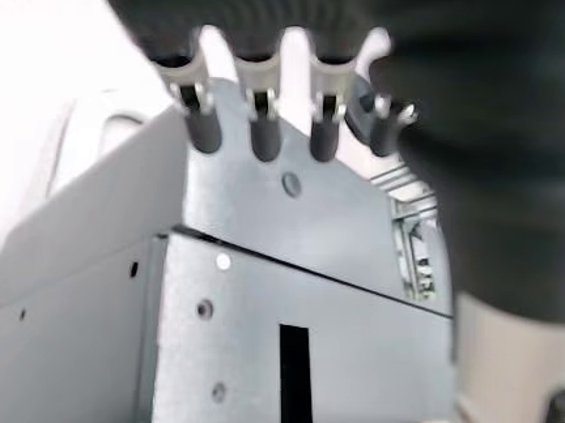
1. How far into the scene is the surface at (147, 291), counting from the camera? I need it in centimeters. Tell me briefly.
Close to 24.9 centimeters.
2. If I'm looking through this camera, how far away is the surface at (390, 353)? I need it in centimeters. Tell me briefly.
Somewhere near 40.7 centimeters.
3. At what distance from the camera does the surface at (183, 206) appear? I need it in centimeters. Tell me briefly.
Roughly 26.7 centimeters.
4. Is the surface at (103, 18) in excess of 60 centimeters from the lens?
Yep
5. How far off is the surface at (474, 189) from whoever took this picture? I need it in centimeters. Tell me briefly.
Looks like 6.1 centimeters.
